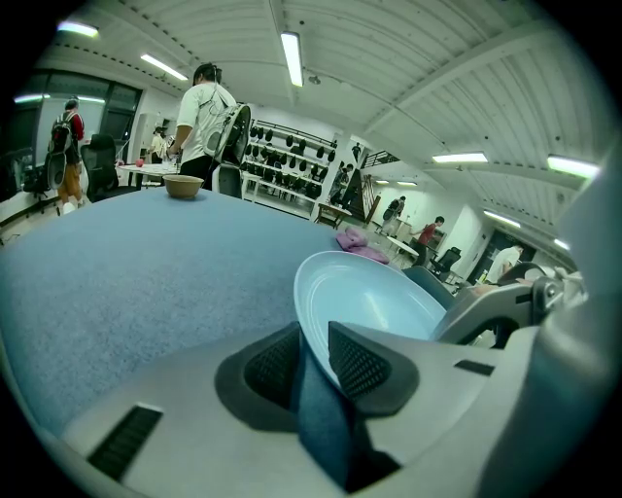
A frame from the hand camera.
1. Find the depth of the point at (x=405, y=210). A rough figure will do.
4.5 metres.
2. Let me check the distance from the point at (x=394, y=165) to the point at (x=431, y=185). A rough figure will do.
1.4 metres.
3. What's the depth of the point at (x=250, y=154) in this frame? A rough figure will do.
2.8 metres.
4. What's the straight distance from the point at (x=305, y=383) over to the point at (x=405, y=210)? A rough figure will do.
5.7 metres.
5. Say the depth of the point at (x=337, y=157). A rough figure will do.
2.9 metres.
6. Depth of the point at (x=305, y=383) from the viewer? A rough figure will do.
0.1 metres.
